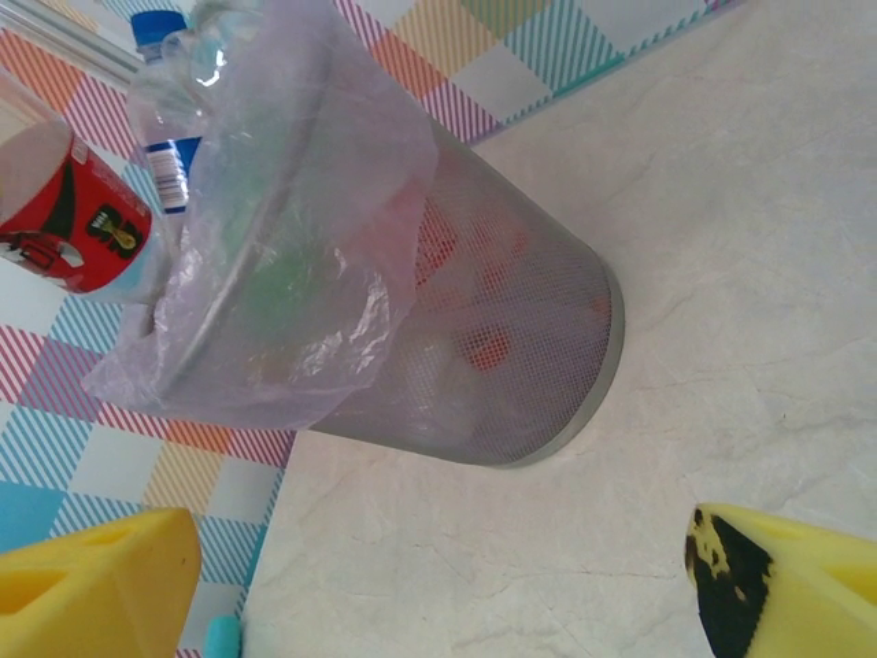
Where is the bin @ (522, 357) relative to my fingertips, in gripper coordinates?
Right 5.6cm, then down 9.7cm, then forward 23.9cm.

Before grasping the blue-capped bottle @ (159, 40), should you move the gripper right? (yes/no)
No.

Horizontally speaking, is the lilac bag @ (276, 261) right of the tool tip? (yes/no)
No.

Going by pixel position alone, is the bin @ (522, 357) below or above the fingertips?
Above.

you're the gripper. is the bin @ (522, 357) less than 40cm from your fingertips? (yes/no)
Yes.

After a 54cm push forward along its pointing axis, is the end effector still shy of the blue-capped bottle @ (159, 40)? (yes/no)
No.

